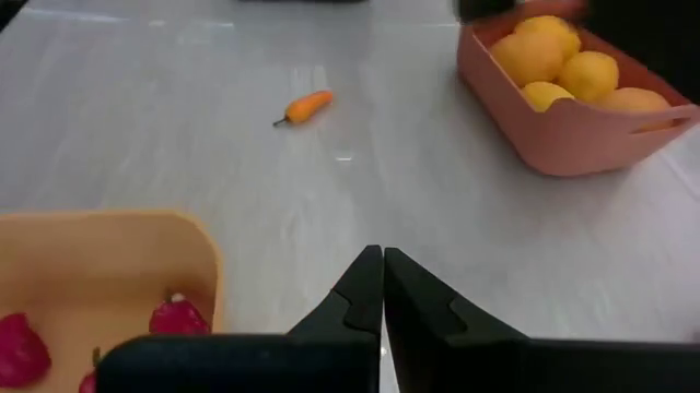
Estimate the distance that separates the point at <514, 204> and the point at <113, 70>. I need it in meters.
0.38 meters
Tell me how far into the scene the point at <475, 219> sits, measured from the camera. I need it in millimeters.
263 millimeters
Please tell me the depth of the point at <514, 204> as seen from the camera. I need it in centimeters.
27 centimeters
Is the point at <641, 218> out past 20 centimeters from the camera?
yes
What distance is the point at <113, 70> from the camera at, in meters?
0.34 meters
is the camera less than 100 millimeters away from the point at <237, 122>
no
